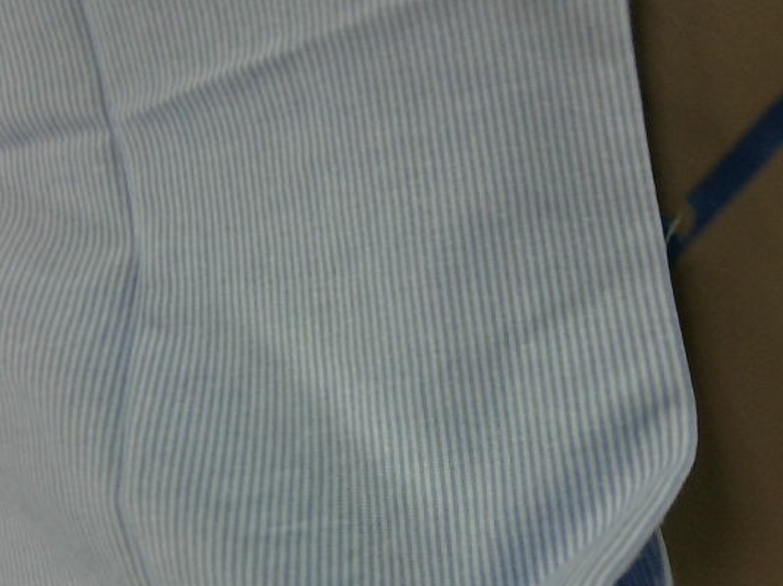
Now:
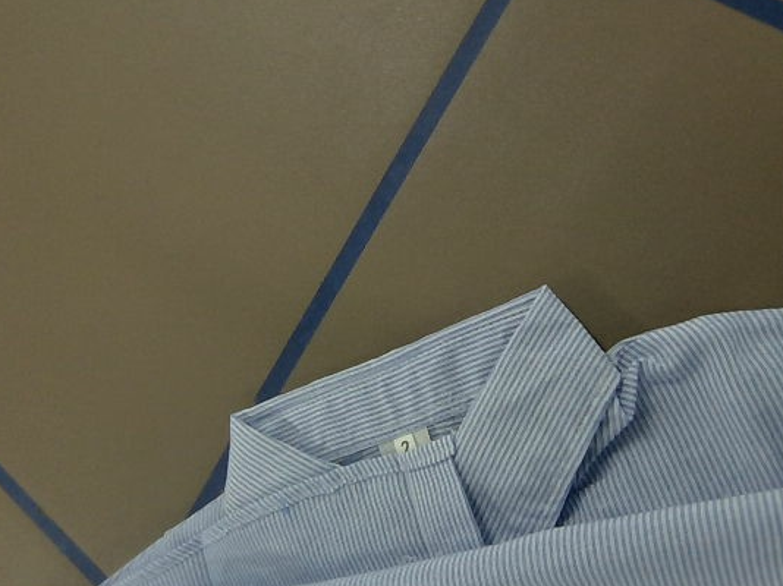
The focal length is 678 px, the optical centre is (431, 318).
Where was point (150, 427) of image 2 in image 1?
out of view
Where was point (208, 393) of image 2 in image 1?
out of view
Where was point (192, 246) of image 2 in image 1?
out of view
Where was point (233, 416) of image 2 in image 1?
out of view
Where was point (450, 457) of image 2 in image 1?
out of view
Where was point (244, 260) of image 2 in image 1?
out of view
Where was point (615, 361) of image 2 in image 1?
out of view
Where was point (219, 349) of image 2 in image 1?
out of view
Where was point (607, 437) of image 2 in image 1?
out of view
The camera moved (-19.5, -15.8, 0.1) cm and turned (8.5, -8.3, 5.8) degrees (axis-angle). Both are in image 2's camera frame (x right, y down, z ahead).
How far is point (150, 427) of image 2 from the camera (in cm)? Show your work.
Same point in image 1: out of view, so can't triangulate
Estimated depth: about 35.1 cm
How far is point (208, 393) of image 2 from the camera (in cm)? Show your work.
Same point in image 1: out of view, so can't triangulate
Estimated depth: about 33.9 cm
